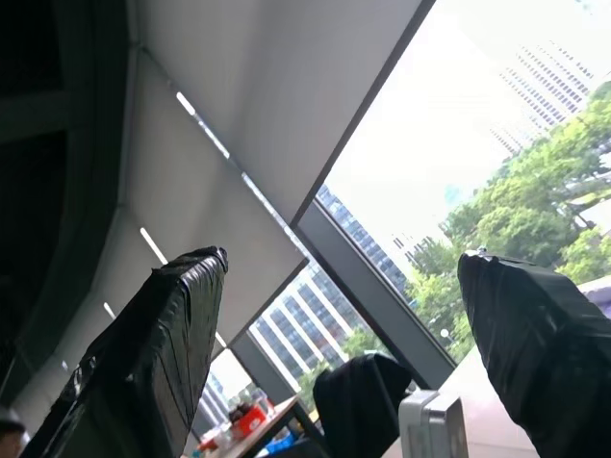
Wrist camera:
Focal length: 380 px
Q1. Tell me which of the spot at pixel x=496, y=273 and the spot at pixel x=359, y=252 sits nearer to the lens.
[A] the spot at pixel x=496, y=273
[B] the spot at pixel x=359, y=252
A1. A

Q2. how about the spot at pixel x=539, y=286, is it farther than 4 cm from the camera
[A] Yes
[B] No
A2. A

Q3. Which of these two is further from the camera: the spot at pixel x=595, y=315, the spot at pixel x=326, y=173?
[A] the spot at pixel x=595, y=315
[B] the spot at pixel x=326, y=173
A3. B

